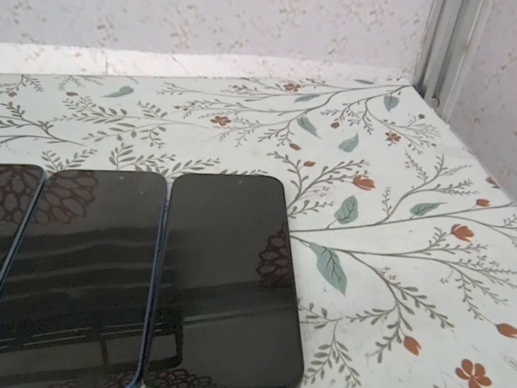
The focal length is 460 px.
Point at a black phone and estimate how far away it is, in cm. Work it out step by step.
Location: (224, 343)
Edge pixels: (158, 286), (295, 288)
Apparent size = sqrt((295 - 158)^2 + (288 - 286)^2) = 137 px
Real size ≈ 7.1 cm
Distance = focal length * real size / apparent size = 460 * 7.1 / 137 = 23.8 cm
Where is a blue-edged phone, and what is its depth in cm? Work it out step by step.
Location: (63, 343)
Edge pixels: (4, 282), (152, 300)
Apparent size = sqrt((152 - 4)^2 + (300 - 282)^2) = 149 px
Real size ≈ 7.2 cm
Distance = focal length * real size / apparent size = 460 * 7.2 / 149 = 22.2 cm
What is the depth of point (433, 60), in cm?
49.4
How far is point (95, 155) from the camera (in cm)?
32.5
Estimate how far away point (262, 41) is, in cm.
47.4
